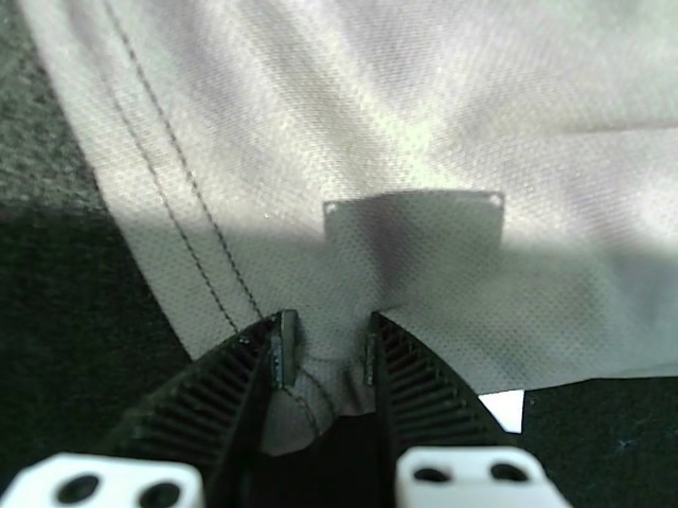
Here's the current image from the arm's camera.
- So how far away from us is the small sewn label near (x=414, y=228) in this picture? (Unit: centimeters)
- 13.1 cm.
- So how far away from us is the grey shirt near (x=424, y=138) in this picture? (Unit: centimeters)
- 12.8 cm.
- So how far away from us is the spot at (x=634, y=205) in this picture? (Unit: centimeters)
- 13.4 cm.
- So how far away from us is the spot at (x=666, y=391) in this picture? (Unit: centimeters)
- 15.6 cm.
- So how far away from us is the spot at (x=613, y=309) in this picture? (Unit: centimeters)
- 13.7 cm.
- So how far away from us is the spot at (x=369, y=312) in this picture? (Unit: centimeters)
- 13.6 cm.
